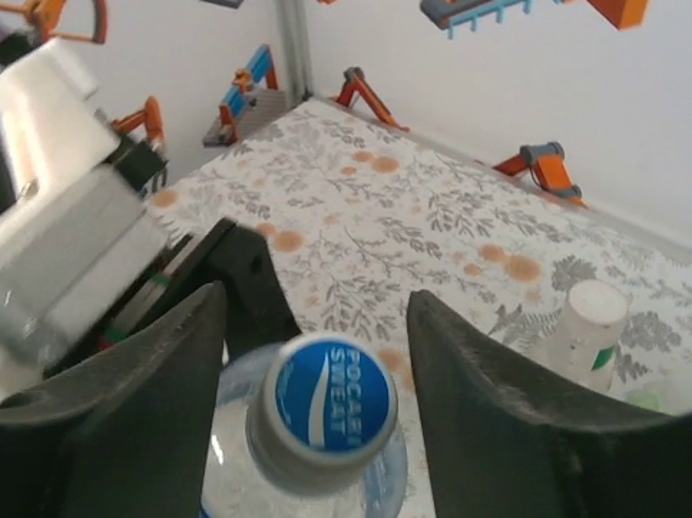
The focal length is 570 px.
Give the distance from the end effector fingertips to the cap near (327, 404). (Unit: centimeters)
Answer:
3.9 centimetres
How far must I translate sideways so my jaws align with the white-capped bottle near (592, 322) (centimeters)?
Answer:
Right: 18.0 centimetres
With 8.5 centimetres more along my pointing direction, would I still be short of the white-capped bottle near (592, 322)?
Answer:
Yes
